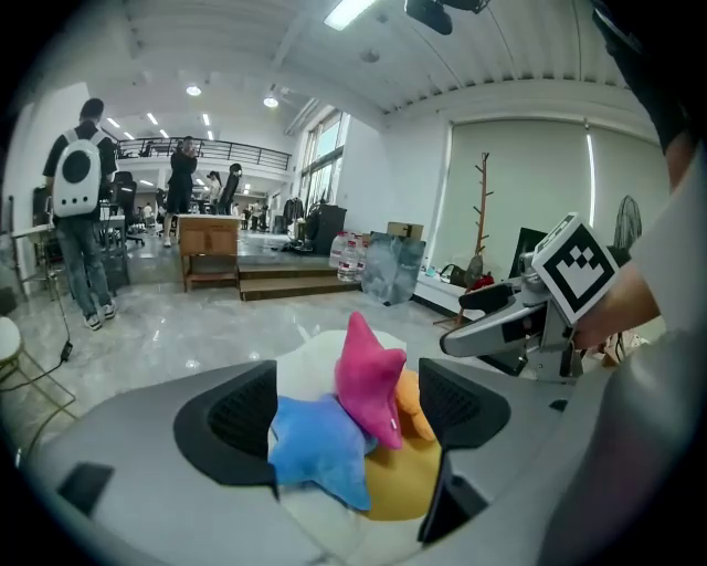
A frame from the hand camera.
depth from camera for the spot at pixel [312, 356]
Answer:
~62.5 centimetres
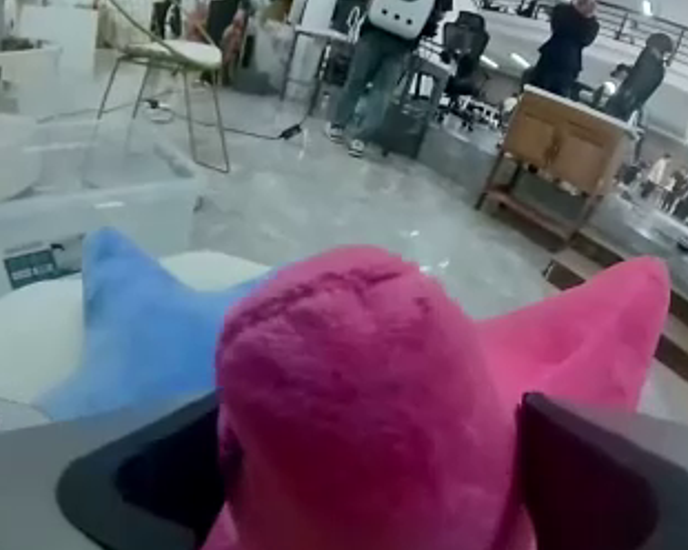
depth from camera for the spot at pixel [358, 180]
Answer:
~176.8 centimetres
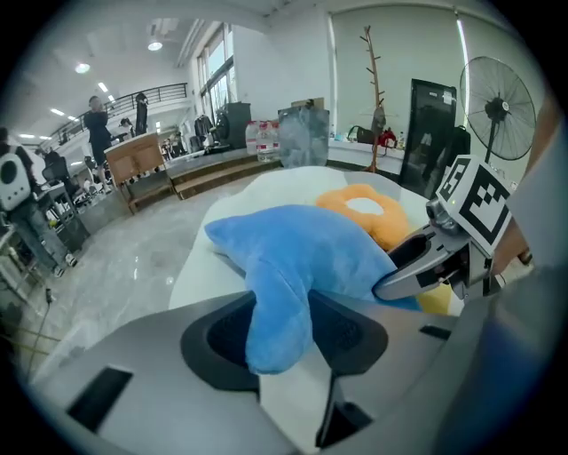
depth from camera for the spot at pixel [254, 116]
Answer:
~255.9 centimetres
